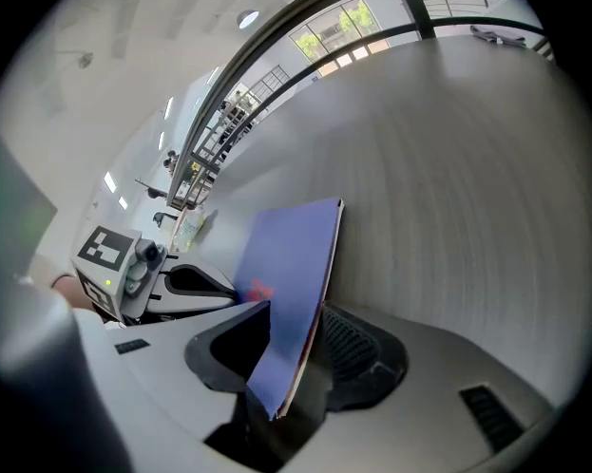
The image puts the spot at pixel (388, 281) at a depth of 9cm.
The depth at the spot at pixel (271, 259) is 16cm.
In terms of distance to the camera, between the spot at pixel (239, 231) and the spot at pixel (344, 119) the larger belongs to the spot at pixel (239, 231).
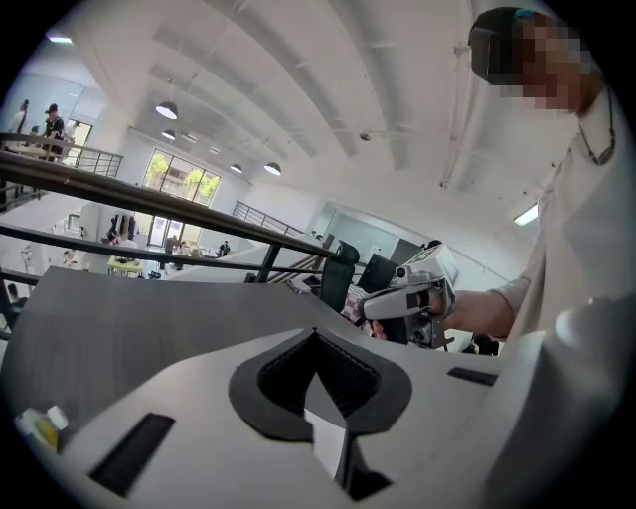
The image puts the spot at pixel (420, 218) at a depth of 302cm.
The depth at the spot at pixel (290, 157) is 461cm.
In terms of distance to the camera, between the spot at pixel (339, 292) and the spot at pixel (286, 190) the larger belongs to the spot at pixel (286, 190).
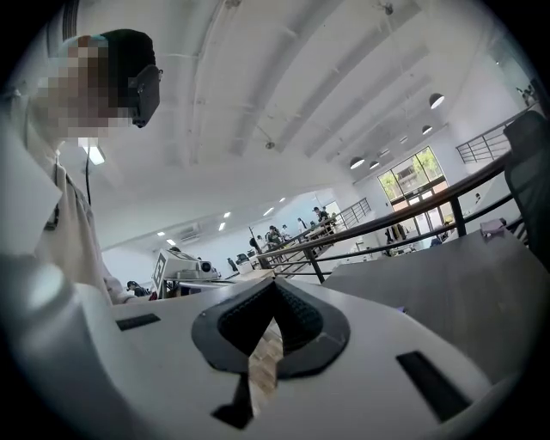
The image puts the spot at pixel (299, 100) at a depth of 235cm.
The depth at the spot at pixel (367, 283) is 65cm.
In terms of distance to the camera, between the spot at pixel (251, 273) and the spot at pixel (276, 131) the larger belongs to the spot at pixel (276, 131).
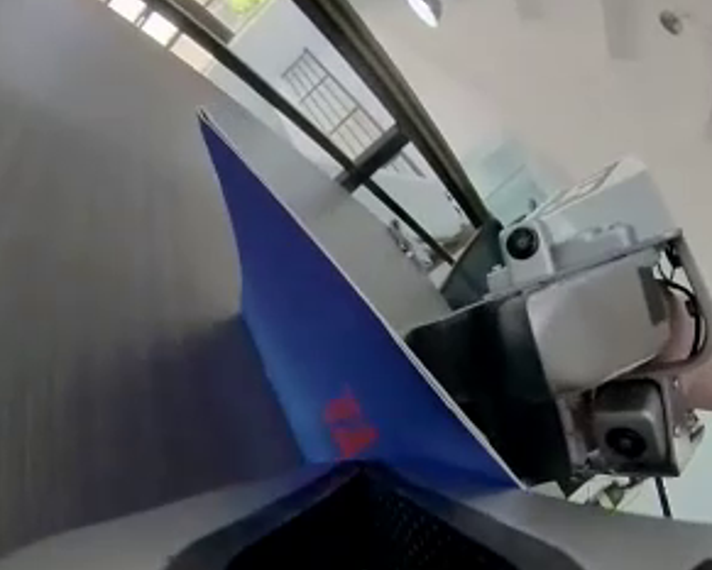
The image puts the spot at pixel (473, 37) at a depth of 434cm.
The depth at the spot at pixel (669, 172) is 288cm.
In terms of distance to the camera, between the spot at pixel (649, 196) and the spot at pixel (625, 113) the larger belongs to the spot at pixel (625, 113).
